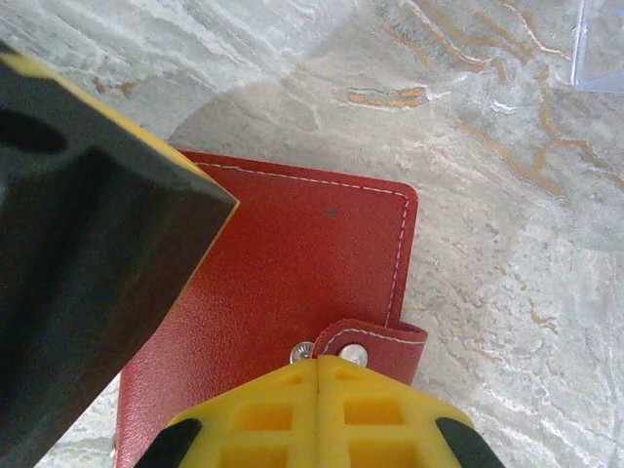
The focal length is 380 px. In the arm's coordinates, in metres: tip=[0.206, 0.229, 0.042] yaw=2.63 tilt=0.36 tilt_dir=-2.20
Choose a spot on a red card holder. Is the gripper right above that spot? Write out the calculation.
Red card holder: pixel (306, 265)
Going straight down, the gripper lands at: (314, 355)
Gap right in the image ~ -0.002 m
Gap up in the image ~ 0.025 m
Image right, in the arm's axes = (cos(yaw), sin(yaw)) = (cos(2.63), sin(2.63)) = (-0.872, 0.490)
Image up, in the arm's axes = (-sin(yaw), cos(yaw)) = (-0.490, -0.872)
Move = gap right * image right + gap up * image up = -0.002 * (-0.872, 0.490) + 0.025 * (-0.490, -0.872) = (-0.011, -0.023) m
New position = tip + move = (0.206, 0.229) + (-0.011, -0.023) = (0.195, 0.206) m
Length of the move = sqrt((-0.011)**2 + (-0.023)**2) = 0.025 m
Lined up (within 0.02 m)? 0.025 >= 0.02, so no
